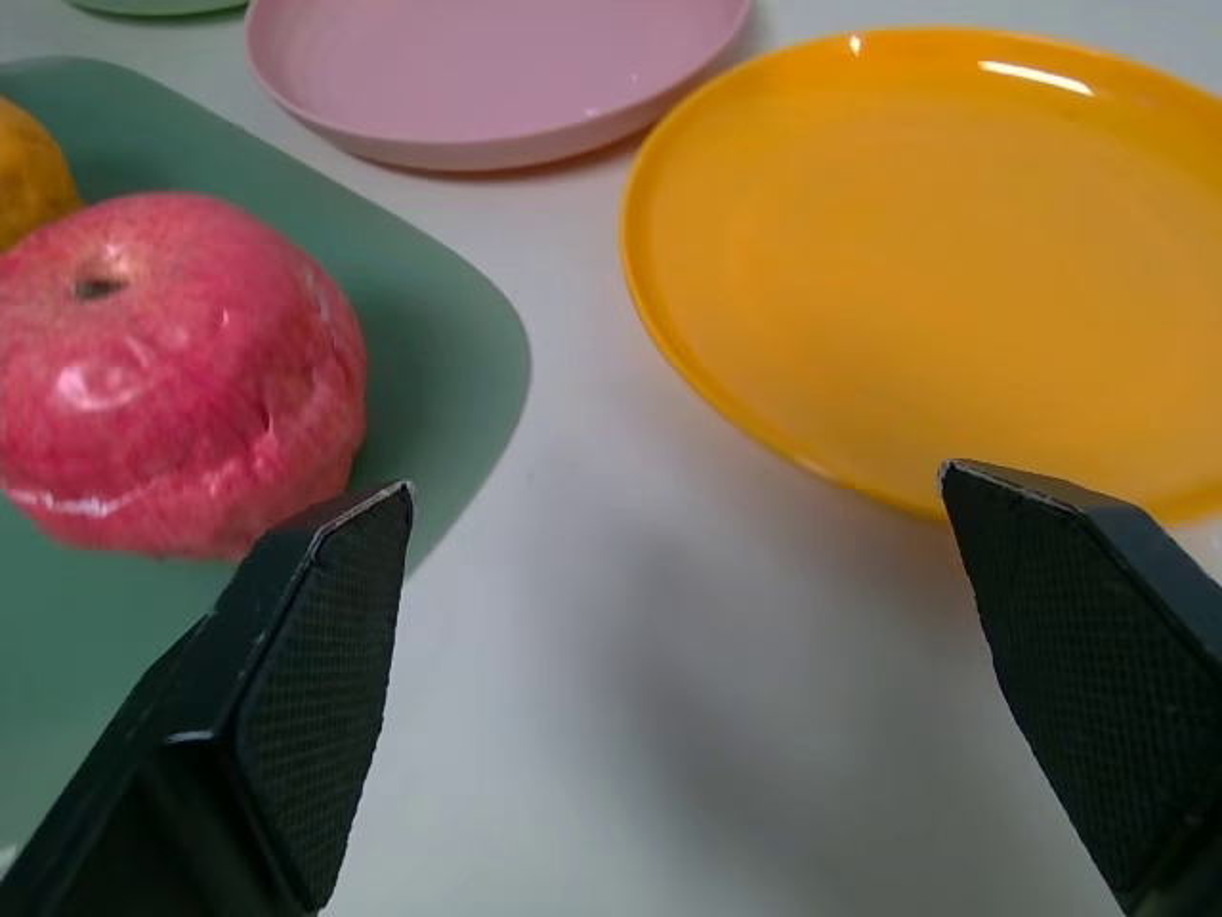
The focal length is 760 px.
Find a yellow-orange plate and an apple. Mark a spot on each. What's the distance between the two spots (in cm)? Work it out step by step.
Yellow-orange plate: pixel (917, 251), depth ~ 23.5 cm
Apple: pixel (163, 373), depth ~ 13.3 cm
Gap in the image plane ~ 18.4 cm
Depth gap = 23.5 - 13.3 = 10.2 cm
Straight-line distance = sqrt(gap in the image plane**2 + depth gap**2) = sqrt(18.4**2 + 10.2**2) = 21.0 cm
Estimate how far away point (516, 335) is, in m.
0.228
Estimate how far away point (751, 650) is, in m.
0.170
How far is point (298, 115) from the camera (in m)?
0.271
